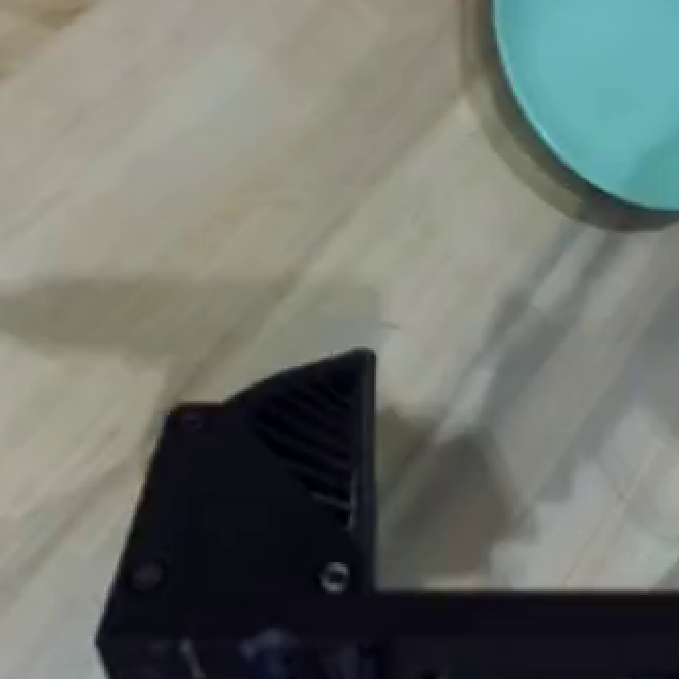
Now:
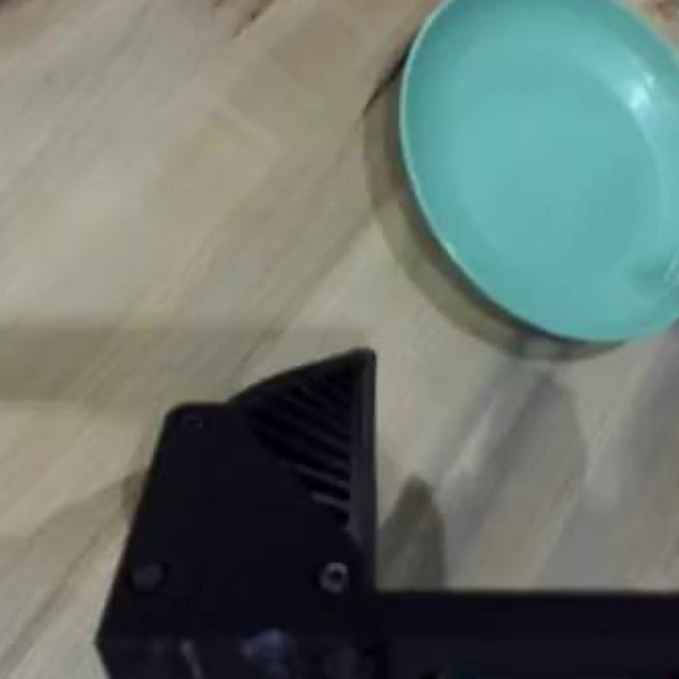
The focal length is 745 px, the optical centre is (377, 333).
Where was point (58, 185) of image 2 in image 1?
[200, 45]
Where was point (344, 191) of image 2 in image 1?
[440, 67]
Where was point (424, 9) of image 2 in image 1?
out of view
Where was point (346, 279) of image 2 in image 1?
[439, 144]
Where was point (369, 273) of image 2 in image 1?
[459, 140]
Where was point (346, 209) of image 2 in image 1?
[441, 83]
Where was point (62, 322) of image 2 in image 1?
[204, 162]
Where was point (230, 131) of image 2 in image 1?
[343, 8]
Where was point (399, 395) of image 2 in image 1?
[482, 249]
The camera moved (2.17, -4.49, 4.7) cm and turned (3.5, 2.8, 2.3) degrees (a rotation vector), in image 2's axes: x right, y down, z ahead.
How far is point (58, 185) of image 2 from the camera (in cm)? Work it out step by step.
In image 1: (200, 45)
Lens distortion: small
With the camera's turn undone = (200, 45) rotated by (-3.5, -2.8, -2.3) degrees = (155, 101)
Parallax in x = 155 − 58 = 97 px
Pixels from centre = 155 − 377 = -222 px
Depth = (focal length × move right − pixels from centre × move ahead) ÷ parallax = (745 × 2.17 − (-222) × 4.7) ÷ 97 = (1616.65 − (-1043.4)) ÷ 97 = 2660.05 ÷ 97 = 27.4 cm
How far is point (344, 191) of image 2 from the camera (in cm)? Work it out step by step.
In image 1: (440, 67)
Lens distortion: small
With the camera's turn undone = (440, 67) rotated by (-3.5, -2.8, -2.3) degrees = (393, 116)
Parallax in y = 116 − 191 = -75 px
Pixels from centre = 116 − 333 = -217 px
Depth = (focal length × move down − pixels from centre × move ahead) ÷ parallax = (745 × (-4.49) − (-217) × 4.7) ÷ (-75) = (-3345.05 − (-1019.9)) ÷ (-75) = -2325.15 ÷ (-75) = 31.0 cm
